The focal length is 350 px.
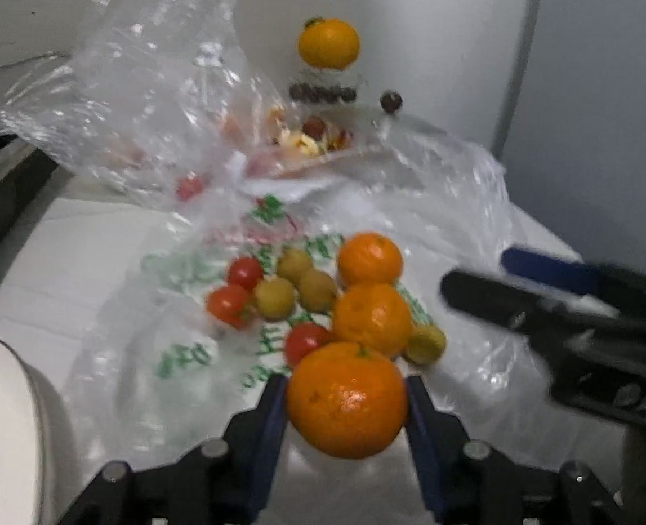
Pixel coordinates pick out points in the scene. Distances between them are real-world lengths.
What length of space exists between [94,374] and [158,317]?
0.171 feet

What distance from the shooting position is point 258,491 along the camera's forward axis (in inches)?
2.65

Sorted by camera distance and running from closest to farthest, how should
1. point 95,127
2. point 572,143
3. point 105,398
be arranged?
1. point 105,398
2. point 95,127
3. point 572,143

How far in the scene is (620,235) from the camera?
408 millimetres

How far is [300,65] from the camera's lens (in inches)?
22.05

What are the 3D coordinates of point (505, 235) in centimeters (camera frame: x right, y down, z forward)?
(13.3, -2.2, 22.8)

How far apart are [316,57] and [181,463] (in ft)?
1.75

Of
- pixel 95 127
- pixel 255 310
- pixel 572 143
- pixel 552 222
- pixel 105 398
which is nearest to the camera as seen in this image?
pixel 105 398

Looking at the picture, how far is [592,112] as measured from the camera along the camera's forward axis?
1.316ft

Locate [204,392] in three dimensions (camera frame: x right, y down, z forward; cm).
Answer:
(-6.1, 6.5, 16.0)

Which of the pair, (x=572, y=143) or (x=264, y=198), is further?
(x=572, y=143)

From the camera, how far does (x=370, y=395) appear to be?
95 millimetres

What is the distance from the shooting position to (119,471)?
6.1 cm

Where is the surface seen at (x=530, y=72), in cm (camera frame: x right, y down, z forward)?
(37.0, -36.5, 48.3)

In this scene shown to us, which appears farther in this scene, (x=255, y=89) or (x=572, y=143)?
(x=572, y=143)

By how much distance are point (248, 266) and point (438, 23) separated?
2.305 ft

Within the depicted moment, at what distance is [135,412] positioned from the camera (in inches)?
5.52

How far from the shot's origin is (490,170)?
24.5cm

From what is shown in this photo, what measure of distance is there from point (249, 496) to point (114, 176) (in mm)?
343

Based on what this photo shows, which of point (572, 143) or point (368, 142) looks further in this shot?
point (572, 143)

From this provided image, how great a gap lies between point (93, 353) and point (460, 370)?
220 mm

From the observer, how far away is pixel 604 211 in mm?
430
